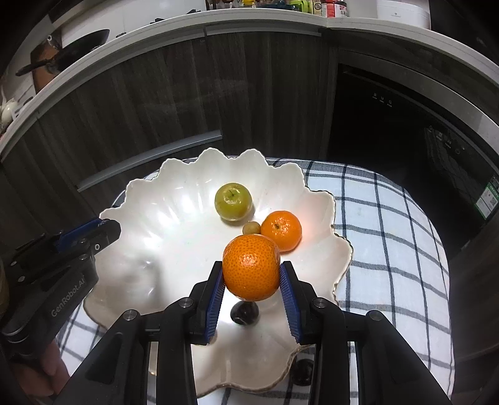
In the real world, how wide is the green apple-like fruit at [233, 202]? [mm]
46
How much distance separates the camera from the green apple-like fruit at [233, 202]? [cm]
22.6
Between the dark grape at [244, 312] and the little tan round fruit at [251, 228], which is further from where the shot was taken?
little tan round fruit
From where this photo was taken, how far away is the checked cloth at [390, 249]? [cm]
20.9
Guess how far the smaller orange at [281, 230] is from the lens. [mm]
200
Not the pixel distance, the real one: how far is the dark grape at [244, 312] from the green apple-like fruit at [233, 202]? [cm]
12.5
